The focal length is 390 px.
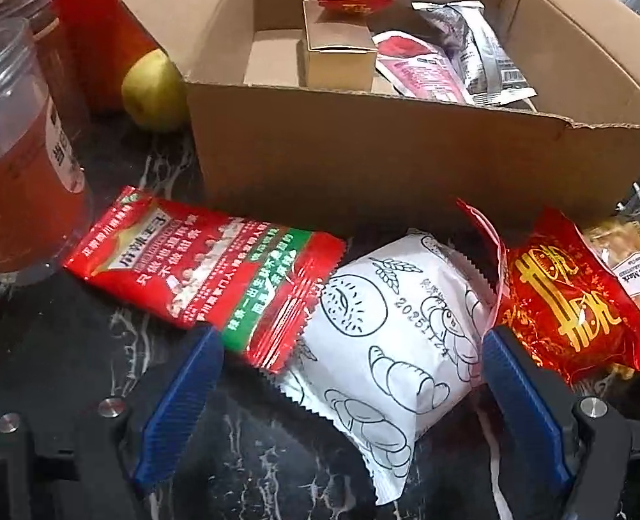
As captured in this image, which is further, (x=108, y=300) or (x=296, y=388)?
(x=108, y=300)

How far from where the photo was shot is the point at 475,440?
14.0 cm

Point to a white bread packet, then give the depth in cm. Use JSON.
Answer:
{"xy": [395, 351], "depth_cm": 11.7}

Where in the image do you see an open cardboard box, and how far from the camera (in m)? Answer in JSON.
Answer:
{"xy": [414, 165], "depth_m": 0.145}

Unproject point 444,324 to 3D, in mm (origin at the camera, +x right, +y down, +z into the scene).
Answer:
(40, 21, 121)

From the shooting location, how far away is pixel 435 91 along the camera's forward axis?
0.247 metres

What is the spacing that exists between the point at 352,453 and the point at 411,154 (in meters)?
0.117

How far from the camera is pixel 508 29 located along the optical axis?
0.282 meters

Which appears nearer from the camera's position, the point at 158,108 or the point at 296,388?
the point at 296,388

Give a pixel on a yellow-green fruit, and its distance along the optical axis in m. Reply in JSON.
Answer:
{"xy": [152, 92], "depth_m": 0.191}

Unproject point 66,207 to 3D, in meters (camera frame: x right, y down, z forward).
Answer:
(-0.124, -0.022, 0.161)

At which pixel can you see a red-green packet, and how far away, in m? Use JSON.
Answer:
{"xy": [210, 274], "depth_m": 0.141}

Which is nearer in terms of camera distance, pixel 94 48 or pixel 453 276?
pixel 453 276

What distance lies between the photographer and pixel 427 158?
5.59 inches

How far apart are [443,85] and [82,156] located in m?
0.254

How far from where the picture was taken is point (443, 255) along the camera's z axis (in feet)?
0.466

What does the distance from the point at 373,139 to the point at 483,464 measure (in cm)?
13.6

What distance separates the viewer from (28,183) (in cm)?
13.2

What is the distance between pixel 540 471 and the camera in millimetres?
66

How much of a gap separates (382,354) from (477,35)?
25.5cm

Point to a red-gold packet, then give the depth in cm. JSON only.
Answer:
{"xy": [568, 312], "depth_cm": 12.9}

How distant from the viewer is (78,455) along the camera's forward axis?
5.9 centimetres
